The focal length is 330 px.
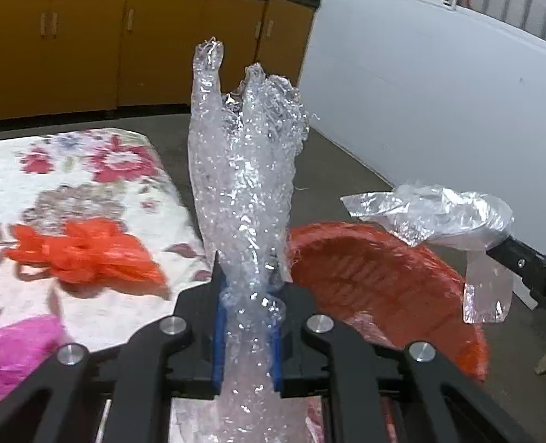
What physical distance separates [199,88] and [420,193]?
0.181 m

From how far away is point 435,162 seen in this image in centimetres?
145.3

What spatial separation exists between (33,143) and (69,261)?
288mm

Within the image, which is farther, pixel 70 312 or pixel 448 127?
pixel 448 127

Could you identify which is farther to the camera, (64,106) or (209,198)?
(64,106)

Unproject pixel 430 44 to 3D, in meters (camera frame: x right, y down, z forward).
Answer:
(0.774, -0.813, 1.301)

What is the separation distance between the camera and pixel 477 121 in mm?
1223

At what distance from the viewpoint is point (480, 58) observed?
1.123 meters

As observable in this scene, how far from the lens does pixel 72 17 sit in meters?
1.112

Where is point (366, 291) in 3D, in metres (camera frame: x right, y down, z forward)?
(0.138, 0.106, 0.472)

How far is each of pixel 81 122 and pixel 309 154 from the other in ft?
4.064

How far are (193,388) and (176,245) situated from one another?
0.281 m

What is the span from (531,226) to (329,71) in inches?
56.35

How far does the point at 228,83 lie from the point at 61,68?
97.5 centimetres

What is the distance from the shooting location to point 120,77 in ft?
4.763

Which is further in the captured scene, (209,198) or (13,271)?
(13,271)

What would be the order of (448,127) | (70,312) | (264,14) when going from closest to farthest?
(70,312)
(448,127)
(264,14)

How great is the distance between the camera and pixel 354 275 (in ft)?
1.521

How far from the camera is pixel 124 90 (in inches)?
59.46

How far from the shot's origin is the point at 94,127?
1.462m

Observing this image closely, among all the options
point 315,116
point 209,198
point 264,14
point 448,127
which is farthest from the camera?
point 315,116

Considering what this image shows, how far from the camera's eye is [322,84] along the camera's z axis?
1.936 metres

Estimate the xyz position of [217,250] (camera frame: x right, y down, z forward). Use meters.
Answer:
(-0.019, 0.010, 0.112)
